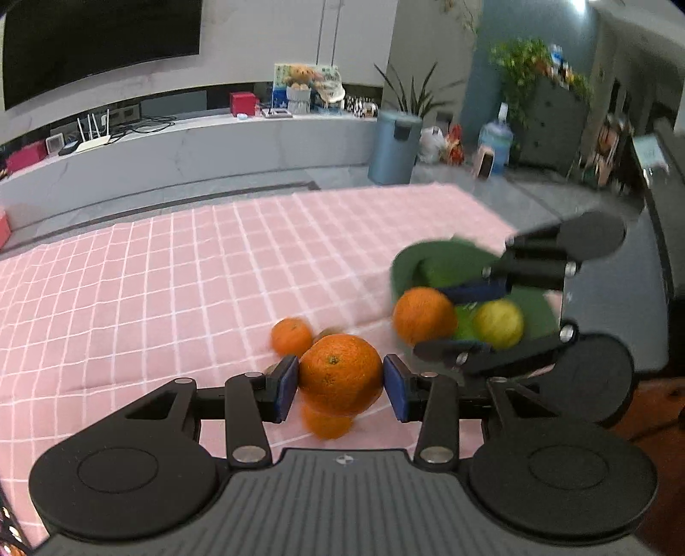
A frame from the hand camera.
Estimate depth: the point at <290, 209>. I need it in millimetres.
Estimated at 544 millimetres.
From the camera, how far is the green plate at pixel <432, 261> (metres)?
It's roughly 0.37 metres from the lens.
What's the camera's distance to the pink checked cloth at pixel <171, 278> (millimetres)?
About 382 millimetres from the camera.
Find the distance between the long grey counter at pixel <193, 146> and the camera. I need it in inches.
It's about 54 inches away.
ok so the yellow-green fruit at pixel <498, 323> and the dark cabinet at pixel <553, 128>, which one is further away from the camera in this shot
The dark cabinet sits farther back.
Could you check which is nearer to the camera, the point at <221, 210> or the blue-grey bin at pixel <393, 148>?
Going with the point at <221, 210>.
